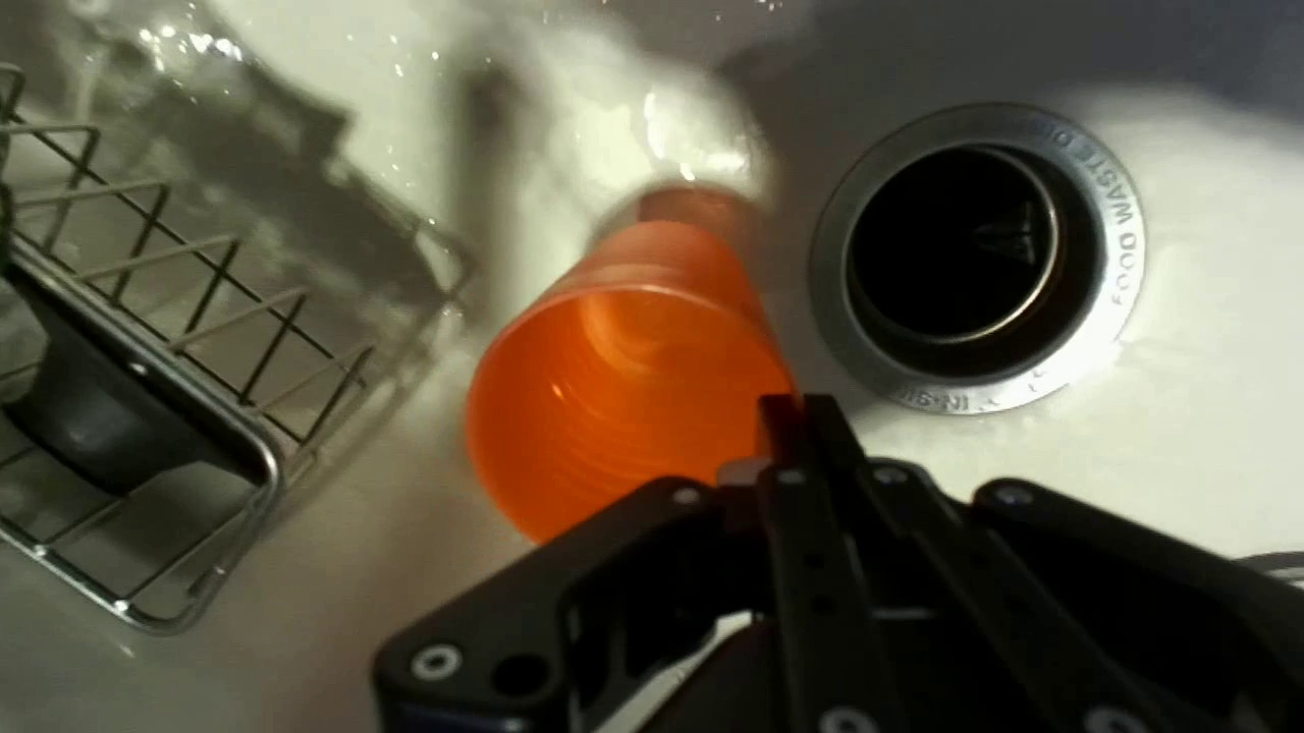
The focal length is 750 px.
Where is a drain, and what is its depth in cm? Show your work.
Position in the image: (980, 250)
Opposite edges: (811, 259), (1142, 259)
Apparent size = 1142 - 811 = 331 px
Physical size ≈ 11.3 cm
Distance = focal length * physical size / apparent size = 750 * 11.3 / 331 = 25.6 cm
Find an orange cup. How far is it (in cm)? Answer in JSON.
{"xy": [627, 373], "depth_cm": 23.9}
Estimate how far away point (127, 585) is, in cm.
18.1
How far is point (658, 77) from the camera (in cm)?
26.0
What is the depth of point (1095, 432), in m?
0.281
